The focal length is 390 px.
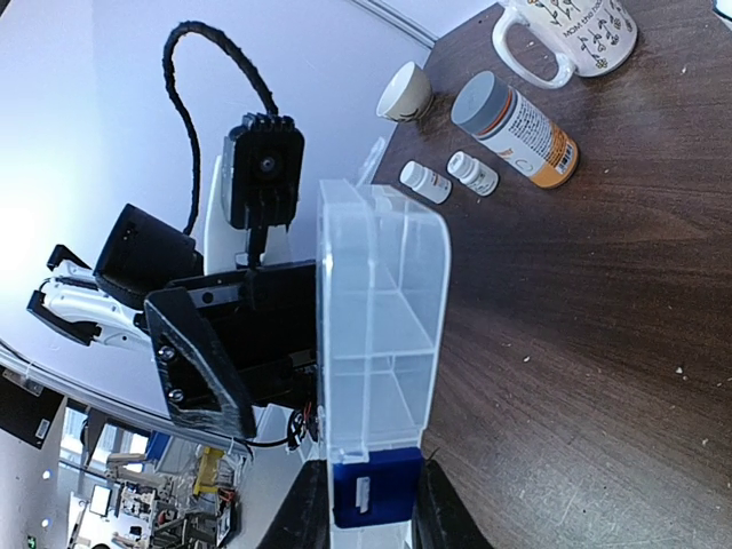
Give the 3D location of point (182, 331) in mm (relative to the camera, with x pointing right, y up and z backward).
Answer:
(-73, -23, -137)

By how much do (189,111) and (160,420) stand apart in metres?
0.632

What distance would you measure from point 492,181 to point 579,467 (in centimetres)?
28.5

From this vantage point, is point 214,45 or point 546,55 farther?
point 214,45

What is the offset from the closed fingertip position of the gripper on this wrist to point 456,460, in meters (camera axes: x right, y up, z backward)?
(0.069, -0.101, -0.199)

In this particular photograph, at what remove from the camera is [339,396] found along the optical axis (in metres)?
0.074

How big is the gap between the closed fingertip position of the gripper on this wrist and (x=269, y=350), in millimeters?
122

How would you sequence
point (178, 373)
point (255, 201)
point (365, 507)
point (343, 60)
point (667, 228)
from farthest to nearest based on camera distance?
point (343, 60) > point (667, 228) > point (255, 201) > point (178, 373) > point (365, 507)

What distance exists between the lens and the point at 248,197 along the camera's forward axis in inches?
6.88

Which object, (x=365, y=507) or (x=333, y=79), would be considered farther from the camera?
(x=333, y=79)

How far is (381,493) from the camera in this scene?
3.20 inches

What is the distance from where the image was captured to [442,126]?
1.830 ft

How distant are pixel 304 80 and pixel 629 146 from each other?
2.153 feet

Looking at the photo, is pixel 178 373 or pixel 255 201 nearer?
pixel 178 373

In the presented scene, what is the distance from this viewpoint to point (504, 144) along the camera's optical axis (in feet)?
0.909

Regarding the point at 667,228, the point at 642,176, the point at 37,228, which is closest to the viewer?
the point at 667,228

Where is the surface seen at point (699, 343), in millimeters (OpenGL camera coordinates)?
(183, -40, -160)

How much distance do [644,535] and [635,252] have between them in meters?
0.179

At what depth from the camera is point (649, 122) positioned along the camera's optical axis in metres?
0.233

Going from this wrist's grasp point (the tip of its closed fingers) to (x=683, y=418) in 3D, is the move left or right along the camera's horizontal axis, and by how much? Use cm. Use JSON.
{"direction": "right", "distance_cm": 16.8}

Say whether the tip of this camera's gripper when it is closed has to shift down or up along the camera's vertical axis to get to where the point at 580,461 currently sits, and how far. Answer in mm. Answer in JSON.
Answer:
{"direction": "down", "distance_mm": 64}

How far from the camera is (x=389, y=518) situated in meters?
0.083

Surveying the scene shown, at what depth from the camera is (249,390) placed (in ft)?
0.610

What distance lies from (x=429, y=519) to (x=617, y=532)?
178mm

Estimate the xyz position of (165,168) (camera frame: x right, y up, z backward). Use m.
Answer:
(-0.393, 0.196, -0.651)

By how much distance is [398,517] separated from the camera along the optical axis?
8.3cm

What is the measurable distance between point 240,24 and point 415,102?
41.4 cm
